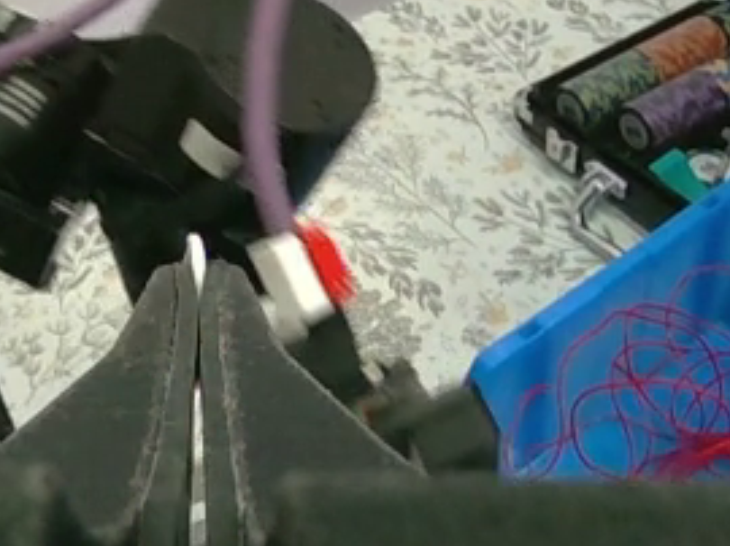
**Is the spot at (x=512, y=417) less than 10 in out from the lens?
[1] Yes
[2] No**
2

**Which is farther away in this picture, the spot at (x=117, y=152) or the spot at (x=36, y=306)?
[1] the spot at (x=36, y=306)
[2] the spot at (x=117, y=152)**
1

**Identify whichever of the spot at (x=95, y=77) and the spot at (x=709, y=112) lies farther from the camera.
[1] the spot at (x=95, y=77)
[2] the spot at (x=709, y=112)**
2

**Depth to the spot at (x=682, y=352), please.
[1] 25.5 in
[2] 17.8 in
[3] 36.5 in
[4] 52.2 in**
1

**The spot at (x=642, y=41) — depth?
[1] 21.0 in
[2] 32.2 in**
2

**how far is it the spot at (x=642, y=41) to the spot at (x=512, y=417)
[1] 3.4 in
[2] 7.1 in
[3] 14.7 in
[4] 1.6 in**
3

